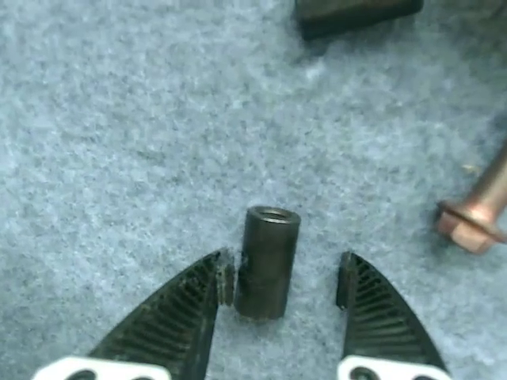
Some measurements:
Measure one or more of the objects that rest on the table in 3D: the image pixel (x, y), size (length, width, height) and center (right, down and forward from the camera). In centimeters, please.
black metal cylinder: [270, 236], [3.5, 1.7, 1.5], [0.5, 2.4, 11.9] cm

